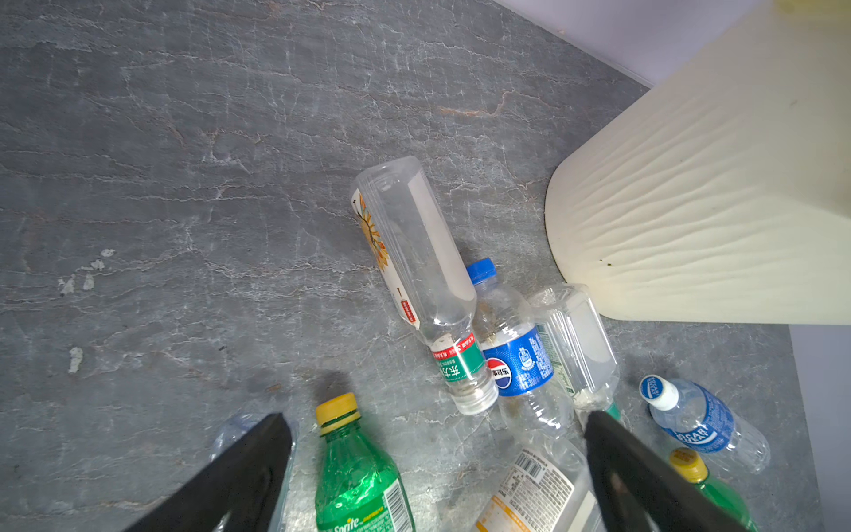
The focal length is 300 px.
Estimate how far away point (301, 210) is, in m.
0.269
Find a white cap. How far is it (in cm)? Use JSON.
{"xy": [660, 392], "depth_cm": 32.9}
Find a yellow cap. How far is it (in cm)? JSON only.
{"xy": [338, 412], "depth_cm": 22.1}
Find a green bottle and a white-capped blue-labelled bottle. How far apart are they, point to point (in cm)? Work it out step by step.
Green bottle: at (361, 499), depth ≈ 19.6 cm
White-capped blue-labelled bottle: at (687, 411), depth ≈ 32.6 cm
Offset in the image plane ≈ 32.5 cm
Depth offset = 32.6 - 19.6 = 13.0 cm
Distance = sqrt(offset in the image plane^2 + depth offset^2) = sqrt(32.5^2 + 13.0^2) = 35.0 cm
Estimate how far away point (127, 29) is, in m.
0.247
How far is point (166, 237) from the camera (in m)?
0.229
